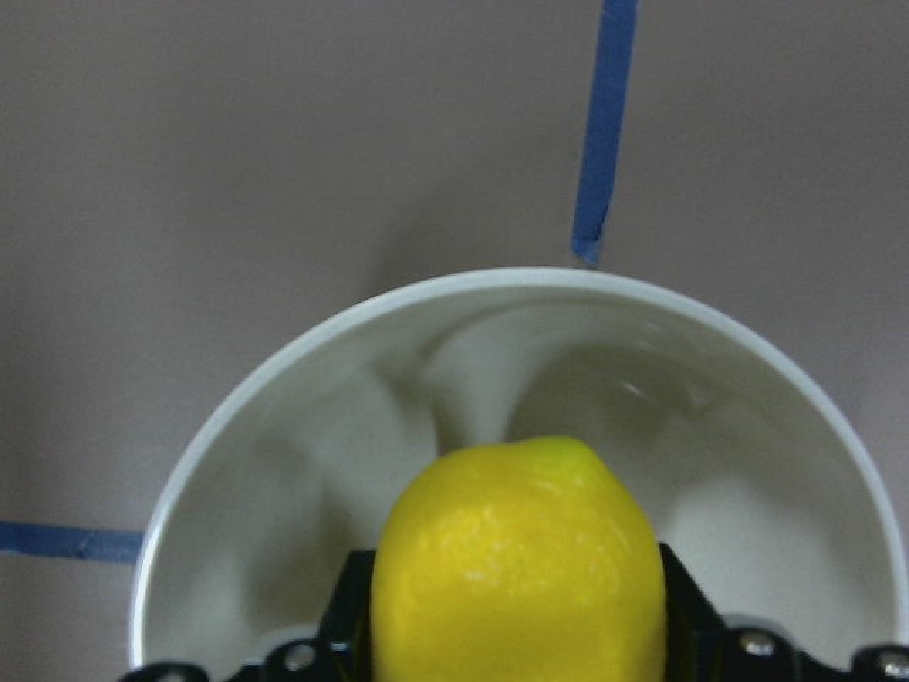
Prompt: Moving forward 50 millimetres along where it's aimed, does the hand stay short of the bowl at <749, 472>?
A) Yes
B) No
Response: B

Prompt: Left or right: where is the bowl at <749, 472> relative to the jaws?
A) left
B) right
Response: B

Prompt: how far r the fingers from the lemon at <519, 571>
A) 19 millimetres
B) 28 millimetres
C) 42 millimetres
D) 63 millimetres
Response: C

